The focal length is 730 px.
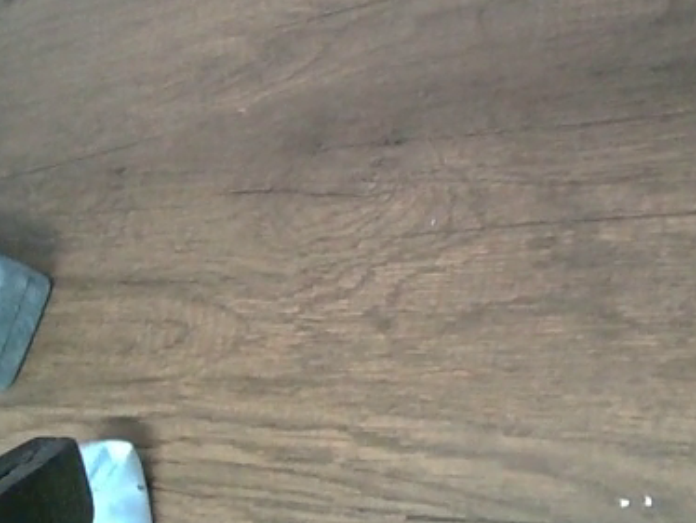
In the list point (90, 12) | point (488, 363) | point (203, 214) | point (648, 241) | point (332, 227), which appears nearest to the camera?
point (648, 241)

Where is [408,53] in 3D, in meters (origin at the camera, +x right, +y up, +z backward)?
(0.028, 0.096, -0.330)

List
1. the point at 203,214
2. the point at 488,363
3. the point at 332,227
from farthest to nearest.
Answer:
the point at 203,214, the point at 332,227, the point at 488,363

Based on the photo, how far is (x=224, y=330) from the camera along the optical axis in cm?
34.8

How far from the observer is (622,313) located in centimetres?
25.9

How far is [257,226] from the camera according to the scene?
0.35m

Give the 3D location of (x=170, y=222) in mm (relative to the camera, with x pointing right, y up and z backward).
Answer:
(-90, 20, -380)

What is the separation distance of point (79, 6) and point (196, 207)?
0.18 m

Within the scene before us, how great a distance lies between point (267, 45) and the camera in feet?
1.23

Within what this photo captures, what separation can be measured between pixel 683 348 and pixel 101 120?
1.098 feet

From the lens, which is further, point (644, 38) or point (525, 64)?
point (525, 64)

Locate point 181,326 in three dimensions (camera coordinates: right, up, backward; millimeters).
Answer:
(-80, -31, -362)

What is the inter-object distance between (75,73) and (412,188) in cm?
24.9

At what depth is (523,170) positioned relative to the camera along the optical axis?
289mm

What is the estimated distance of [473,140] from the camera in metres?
0.30

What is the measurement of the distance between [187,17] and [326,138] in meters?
0.13

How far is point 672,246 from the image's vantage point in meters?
0.25

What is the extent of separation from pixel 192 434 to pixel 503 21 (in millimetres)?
233

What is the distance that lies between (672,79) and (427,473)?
0.18m

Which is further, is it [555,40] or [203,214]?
[203,214]

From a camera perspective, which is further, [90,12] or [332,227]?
[90,12]

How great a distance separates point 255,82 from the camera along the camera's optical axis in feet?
1.22

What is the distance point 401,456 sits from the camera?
0.955ft
